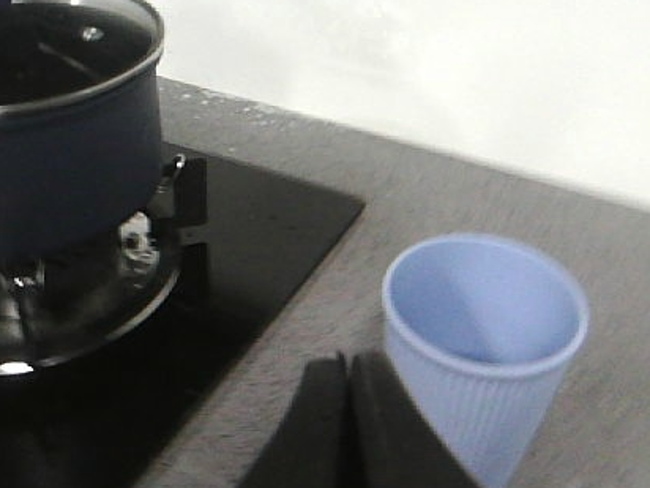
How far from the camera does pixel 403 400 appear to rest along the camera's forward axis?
0.10 meters

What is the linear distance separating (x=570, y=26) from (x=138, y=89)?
30.5 cm

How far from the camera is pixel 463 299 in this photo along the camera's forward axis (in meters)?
0.36

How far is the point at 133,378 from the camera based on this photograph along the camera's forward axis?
0.41 metres

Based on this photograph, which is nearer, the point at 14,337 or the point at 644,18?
the point at 14,337

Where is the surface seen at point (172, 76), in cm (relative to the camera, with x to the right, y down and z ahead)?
(-13.5, -14.9, 68.7)

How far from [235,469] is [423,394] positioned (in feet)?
0.37

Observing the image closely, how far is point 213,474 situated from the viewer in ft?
1.23

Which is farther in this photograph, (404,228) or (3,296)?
(404,228)

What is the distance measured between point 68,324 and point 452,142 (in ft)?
1.08

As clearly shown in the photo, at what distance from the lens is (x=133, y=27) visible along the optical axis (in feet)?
1.35

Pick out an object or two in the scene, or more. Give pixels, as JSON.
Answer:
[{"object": "cup", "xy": [489, 354]}]

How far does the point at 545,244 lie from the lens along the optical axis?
54.2cm

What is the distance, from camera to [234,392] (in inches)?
16.27

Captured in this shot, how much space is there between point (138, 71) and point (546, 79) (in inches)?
12.13

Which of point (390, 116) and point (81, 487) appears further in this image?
point (390, 116)

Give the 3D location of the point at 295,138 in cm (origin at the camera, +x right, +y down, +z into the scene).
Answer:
(-2.3, -8.5, 62.0)

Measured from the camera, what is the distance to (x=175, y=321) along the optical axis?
0.44m
